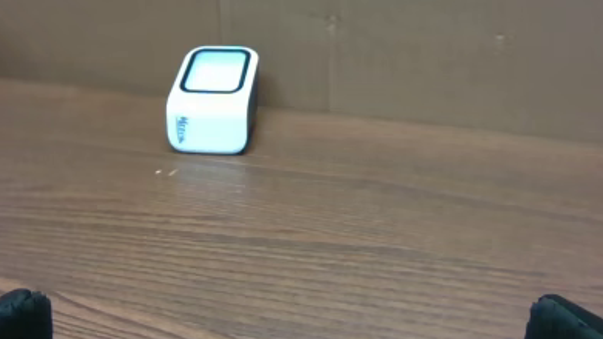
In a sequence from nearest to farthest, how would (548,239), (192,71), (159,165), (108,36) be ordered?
1. (548,239)
2. (159,165)
3. (192,71)
4. (108,36)

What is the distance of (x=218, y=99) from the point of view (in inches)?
20.83

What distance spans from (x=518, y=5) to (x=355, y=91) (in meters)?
0.210

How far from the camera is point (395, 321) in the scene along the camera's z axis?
1.126 ft

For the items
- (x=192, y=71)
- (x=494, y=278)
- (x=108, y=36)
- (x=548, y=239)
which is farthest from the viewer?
(x=108, y=36)

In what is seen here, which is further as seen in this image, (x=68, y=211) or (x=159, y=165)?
(x=159, y=165)

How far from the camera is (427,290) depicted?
1.209 ft

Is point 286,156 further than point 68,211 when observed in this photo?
Yes

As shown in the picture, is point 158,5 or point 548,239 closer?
point 548,239

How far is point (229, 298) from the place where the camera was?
1.185ft

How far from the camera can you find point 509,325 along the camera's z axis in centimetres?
34.0

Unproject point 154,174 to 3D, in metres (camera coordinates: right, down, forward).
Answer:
(-0.151, 0.005, 0.513)

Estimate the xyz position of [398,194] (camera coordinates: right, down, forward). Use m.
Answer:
(0.092, 0.023, 0.481)

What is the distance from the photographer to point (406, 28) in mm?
577

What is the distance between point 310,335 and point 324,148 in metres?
0.268

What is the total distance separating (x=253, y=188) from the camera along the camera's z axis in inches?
19.35

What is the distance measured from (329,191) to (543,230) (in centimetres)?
18.9

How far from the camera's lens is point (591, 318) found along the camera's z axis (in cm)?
8.2

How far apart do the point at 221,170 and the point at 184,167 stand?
41 mm

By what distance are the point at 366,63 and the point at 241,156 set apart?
0.196 metres

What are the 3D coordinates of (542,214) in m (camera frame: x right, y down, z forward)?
(0.214, 0.040, 0.453)

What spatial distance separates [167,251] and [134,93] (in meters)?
0.396

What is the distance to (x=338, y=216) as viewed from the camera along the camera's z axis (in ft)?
1.474
